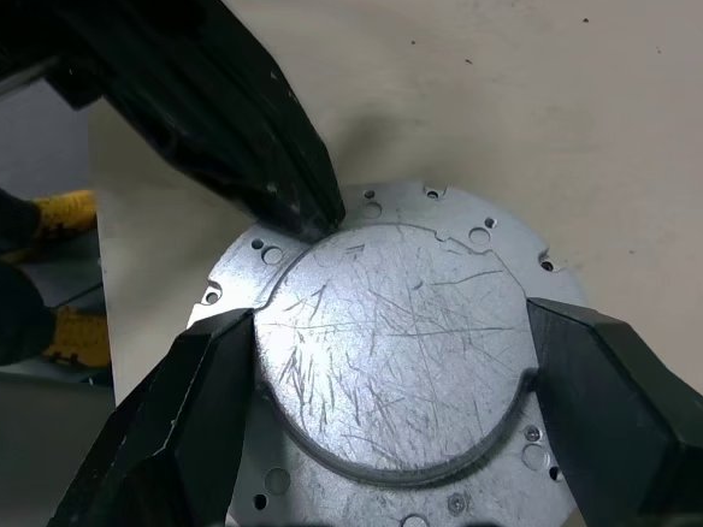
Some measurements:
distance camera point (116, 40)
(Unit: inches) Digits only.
3.4

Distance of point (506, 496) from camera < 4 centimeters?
no

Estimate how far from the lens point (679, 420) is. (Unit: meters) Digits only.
0.062

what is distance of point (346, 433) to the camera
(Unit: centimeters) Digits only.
8.9

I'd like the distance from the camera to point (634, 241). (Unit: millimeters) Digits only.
157

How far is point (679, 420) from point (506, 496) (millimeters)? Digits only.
35

